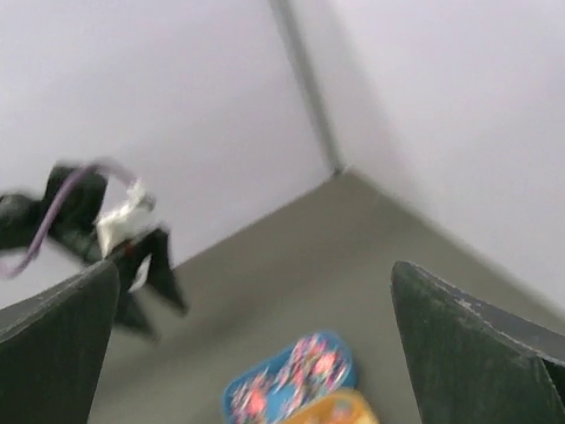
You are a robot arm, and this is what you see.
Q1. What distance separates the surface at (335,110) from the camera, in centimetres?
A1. 100.4

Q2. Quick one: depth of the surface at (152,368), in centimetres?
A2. 79.8

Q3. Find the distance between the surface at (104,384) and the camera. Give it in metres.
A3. 0.811

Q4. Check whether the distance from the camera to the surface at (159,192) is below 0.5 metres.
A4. no

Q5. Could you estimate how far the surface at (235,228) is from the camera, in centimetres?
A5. 111.4

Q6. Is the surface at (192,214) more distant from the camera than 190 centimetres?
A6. no

